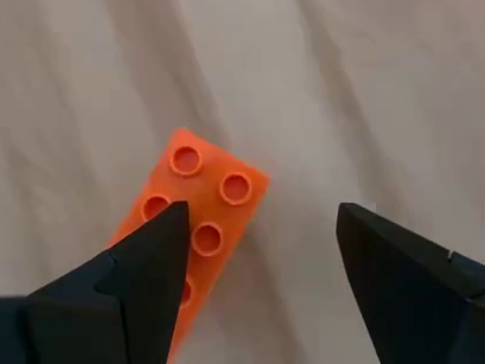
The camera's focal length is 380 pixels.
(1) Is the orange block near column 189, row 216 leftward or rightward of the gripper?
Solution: left
